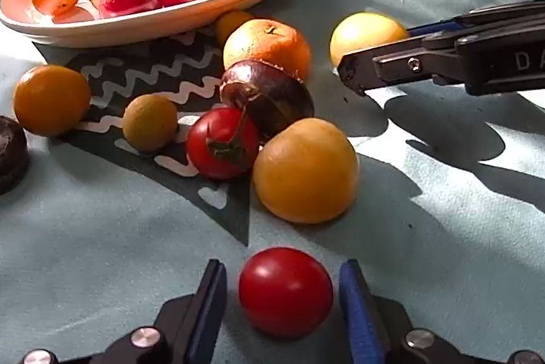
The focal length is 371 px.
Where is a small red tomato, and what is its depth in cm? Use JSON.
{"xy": [284, 300], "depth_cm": 10.4}
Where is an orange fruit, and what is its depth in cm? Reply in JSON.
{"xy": [305, 170], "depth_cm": 12.3}
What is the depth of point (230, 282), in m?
0.13
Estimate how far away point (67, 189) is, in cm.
14.9
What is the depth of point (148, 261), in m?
0.13
